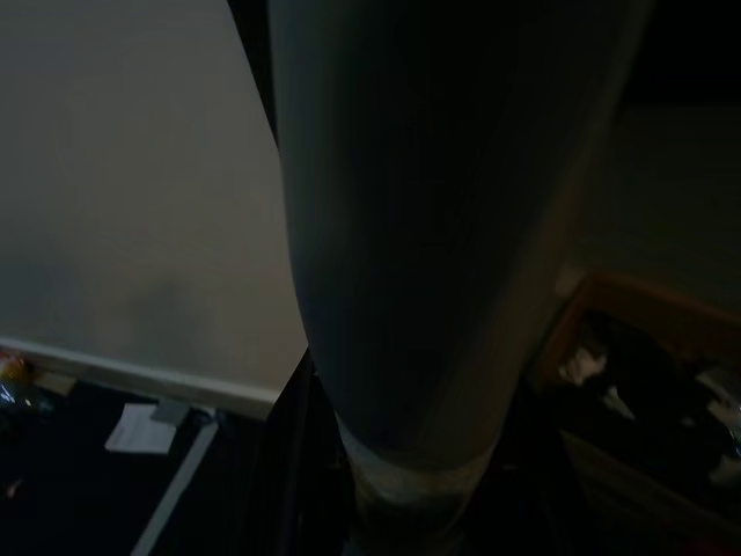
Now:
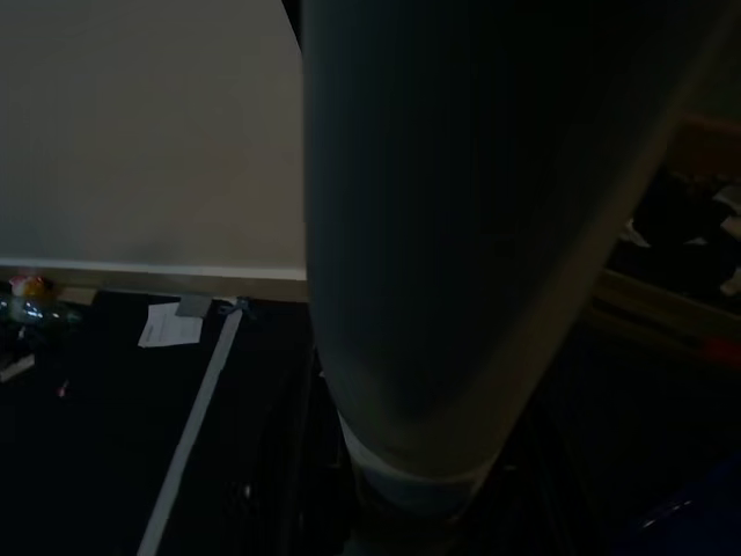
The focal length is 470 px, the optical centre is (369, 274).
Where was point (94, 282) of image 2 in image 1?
[75, 371]
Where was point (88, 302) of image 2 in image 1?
[64, 392]
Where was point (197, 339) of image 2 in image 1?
[166, 450]
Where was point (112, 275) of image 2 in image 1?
[95, 368]
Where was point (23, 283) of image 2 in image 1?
[5, 362]
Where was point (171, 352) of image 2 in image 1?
[137, 460]
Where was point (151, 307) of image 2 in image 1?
[126, 406]
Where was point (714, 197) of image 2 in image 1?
[698, 377]
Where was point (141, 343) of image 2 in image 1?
[108, 445]
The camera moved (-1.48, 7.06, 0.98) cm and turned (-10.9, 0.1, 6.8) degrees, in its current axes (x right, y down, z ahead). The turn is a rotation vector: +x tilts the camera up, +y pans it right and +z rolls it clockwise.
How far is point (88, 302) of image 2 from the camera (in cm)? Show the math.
Match in image 1: (64, 392)
Lens distortion: small
Corrected for the turn = (64, 392) rotated by (10.9, -0.1, -6.8) degrees = (84, 334)
Parallax in y = 334 - 302 = 32 px
Pixels from centre = 334 - 274 = 60 px
Depth = (focal length * move down - pixels from centre * move ahead) / parallax = (470 * 7.06 - 60 * 0.98) / 32 = (3318.2 - 58.8) / 32 = 3259.4 / 32 = 101.9 cm
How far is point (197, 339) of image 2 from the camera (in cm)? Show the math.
Match in image 1: (166, 450)
Lens distortion: small
Corrected for the turn = (166, 450) rotated by (10.9, -0.1, -6.8) degrees = (192, 375)
Parallax in y = 375 - 339 = 36 px
Pixels from centre = 375 - 274 = 101 px
Depth = (focal length * move down - pixels from centre * move ahead) / parallax = (470 * 7.06 - 101 * 0.98) / 36 = (3318.2 - 98.98) / 36 = 3219.22 / 36 = 89.4 cm
